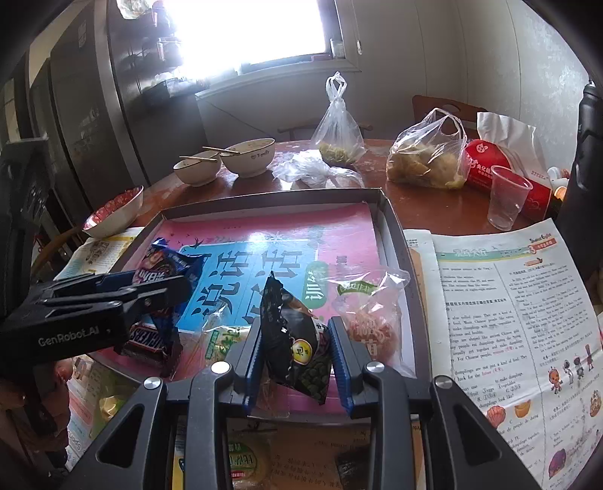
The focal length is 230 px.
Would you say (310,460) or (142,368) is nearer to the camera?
(310,460)

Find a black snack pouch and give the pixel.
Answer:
[297, 339]

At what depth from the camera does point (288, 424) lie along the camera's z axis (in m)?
0.092

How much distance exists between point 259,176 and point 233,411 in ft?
1.416

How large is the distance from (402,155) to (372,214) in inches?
6.40

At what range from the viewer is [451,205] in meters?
0.273

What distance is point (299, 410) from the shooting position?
11.6cm

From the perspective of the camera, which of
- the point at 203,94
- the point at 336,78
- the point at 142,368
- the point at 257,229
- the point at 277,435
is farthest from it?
the point at 203,94

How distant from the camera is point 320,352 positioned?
101 millimetres

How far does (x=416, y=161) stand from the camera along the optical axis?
29.9 cm

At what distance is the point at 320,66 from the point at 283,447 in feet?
4.426

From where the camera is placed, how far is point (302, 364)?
0.295ft

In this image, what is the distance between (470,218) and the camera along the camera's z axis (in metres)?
0.248

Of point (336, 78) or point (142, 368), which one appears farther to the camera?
point (336, 78)

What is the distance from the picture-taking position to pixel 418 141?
0.299m

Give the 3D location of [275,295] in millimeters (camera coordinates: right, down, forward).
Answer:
(-11, 14, 105)

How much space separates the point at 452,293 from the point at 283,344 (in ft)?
0.544

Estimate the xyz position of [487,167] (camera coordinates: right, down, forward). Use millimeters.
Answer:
(304, -156, 257)
